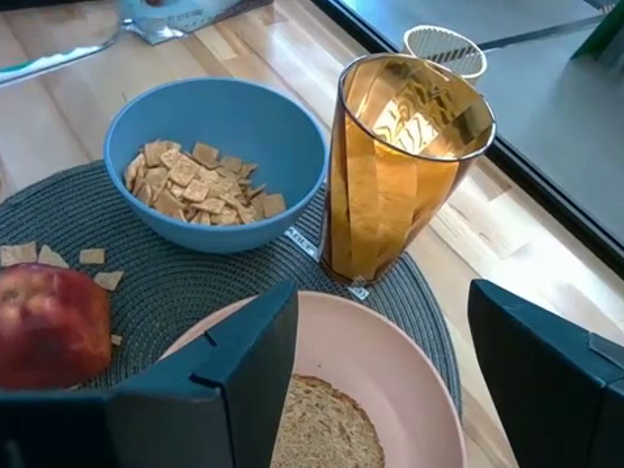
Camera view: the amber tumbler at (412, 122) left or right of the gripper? right
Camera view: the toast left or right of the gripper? left
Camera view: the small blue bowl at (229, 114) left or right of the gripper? left
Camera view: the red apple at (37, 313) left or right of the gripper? left
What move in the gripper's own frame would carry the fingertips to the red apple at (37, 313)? left 16.4 cm, down 5.2 cm, forward 8.0 cm
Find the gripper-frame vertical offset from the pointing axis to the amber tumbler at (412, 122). up 2.6 cm
